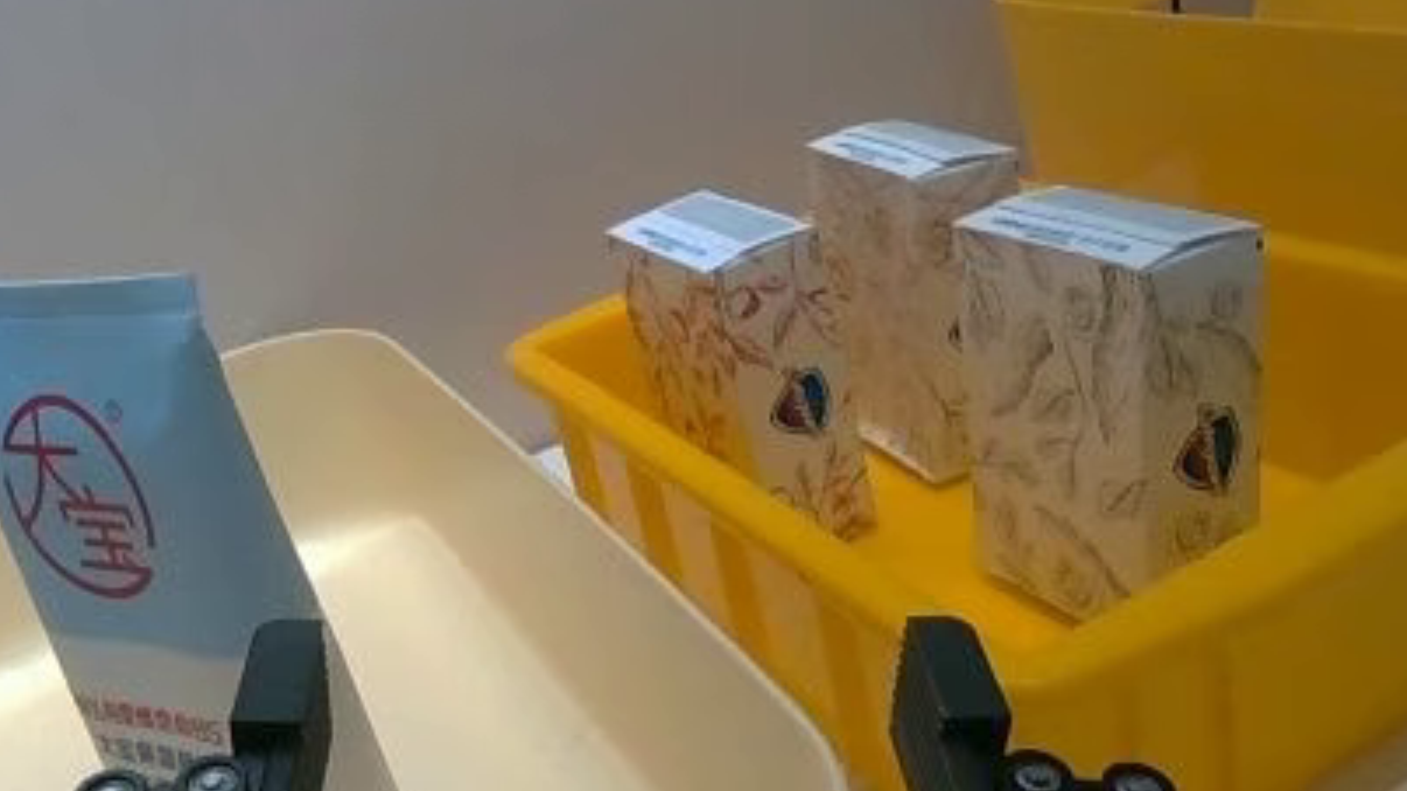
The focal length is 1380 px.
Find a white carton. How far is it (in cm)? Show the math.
Pixel: (1111, 313)
Edge pixels: (971, 409), (1261, 392)
Apparent size = sqrt((1261 - 971)**2 + (409 - 392)**2) = 290 px
Real size ~ 6.7 cm
Distance = focal length * real size / apparent size = 1380 * 6.7 / 290 = 31.9 cm
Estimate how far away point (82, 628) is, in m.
0.244
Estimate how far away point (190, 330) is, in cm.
20.8
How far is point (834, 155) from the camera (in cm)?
41.7
